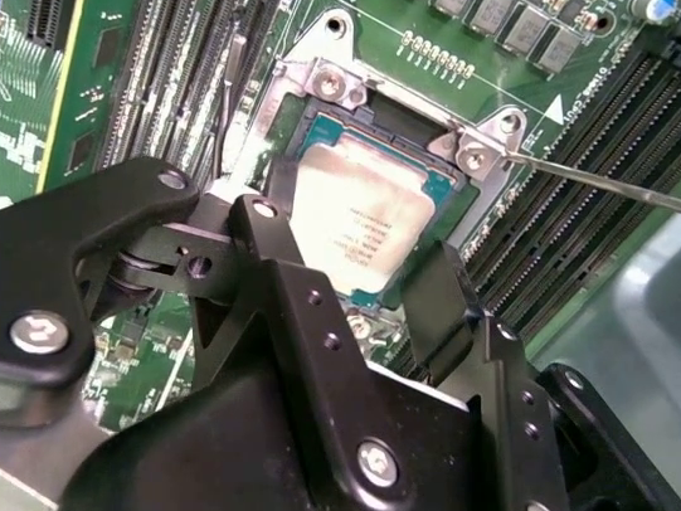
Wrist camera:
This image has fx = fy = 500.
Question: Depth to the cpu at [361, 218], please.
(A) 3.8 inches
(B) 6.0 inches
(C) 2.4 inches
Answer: B

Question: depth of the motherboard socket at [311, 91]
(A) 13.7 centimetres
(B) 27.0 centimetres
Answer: A

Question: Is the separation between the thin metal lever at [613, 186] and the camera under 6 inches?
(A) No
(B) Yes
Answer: B

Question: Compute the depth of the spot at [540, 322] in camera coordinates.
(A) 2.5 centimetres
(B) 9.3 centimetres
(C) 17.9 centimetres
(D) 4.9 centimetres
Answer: C

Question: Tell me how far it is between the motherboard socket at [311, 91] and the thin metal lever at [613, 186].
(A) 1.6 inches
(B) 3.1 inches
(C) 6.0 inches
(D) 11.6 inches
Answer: B

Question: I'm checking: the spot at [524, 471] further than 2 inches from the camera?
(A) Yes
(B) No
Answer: A

